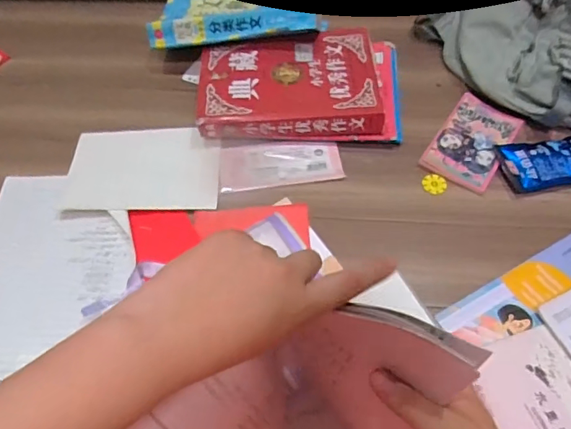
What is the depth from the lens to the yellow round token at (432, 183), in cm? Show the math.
Edges: (421, 184), (447, 184)
Physical span parallel to the image plane ≈ 3.5 cm
Span in the image = 447 - 421 = 26 px
Focal length ≈ 490 px
Depth = focal length * physical span / span in the image = 490 * 3.5 / 26 = 66.0 cm
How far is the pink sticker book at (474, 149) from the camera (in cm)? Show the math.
Edges: (491, 106), (449, 180)
Physical span parallel to the image plane ≈ 12.0 cm
Span in the image = sqrt((491 - 449)^2 + (180 - 106)^2) = 85 px
Depth = focal length * physical span / span in the image = 490 * 12.0 / 85 = 69.2 cm
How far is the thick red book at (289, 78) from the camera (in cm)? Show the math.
Edges: (197, 89), (378, 81)
Physical span parallel to the image plane ≈ 27.1 cm
Span in the image = sqrt((378 - 197)^2 + (89 - 81)^2) = 181 px
Depth = focal length * physical span / span in the image = 490 * 27.1 / 181 = 73.4 cm
